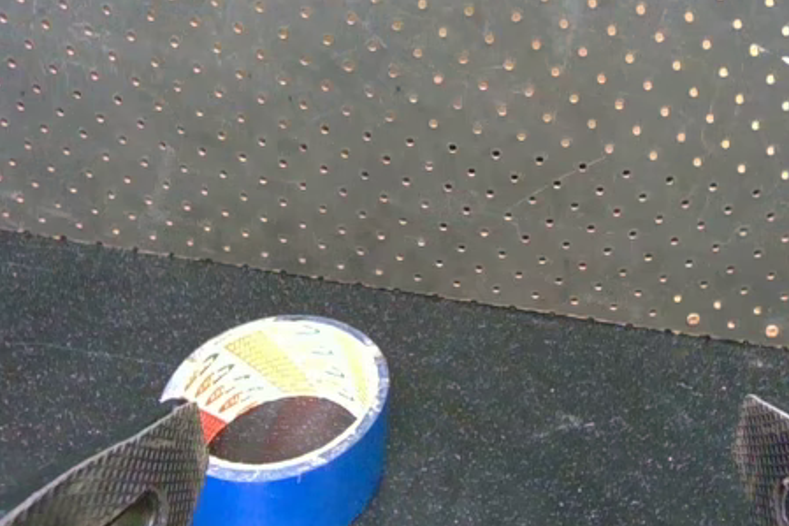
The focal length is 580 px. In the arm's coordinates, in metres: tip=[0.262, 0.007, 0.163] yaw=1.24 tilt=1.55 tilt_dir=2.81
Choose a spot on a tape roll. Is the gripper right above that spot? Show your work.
Tape roll: pixel (285, 426)
Where the gripper would land: below the image
Gap right in the image ~ -0.074 m
Gap up in the image ~ 0.125 m
Image right, in the arm's axes = (cos(yaw), sin(yaw)) = (cos(1.24), sin(1.24)) = (0.325, 0.946)
Image up, in the arm's axes = (-sin(yaw), cos(yaw)) = (-0.946, 0.325)
Move = gap right * image right + gap up * image up = -0.074 * (0.325, 0.946) + 0.125 * (-0.946, 0.325) = (-0.142, -0.029) m
Target = tip + move = (0.262, 0.007) + (-0.142, -0.029) = (0.120, -0.022) m
Length of the move = sqrt((-0.142)**2 + (-0.029)**2) = 0.145 m
Lined up (within 0.02 m)? 0.145 >= 0.02, so no
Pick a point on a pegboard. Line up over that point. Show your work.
Pegboard: pixel (615, 139)
Where the gripper would land: below the image
Gap right in the image ~ 0.082 m
Gap up in the image ~ 0.241 m
Image right, in the arm's axes = (cos(yaw), sin(yaw)) = (cos(1.24), sin(1.24)) = (0.325, 0.946)
Image up, in the arm's axes = (-sin(yaw), cos(yaw)) = (-0.946, 0.325)
Move = gap right * image right + gap up * image up = 0.082 * (0.325, 0.946) + 0.241 * (-0.946, 0.325) = (-0.201, 0.156) m
Target = tip + move = (0.262, 0.007) + (-0.201, 0.156) = (0.061, 0.163) m
Length of the move = sqrt((-0.201)**2 + 0.156**2) = 0.254 m
Lined up before the move (within 0.02 m)? 0.254 >= 0.02, so no
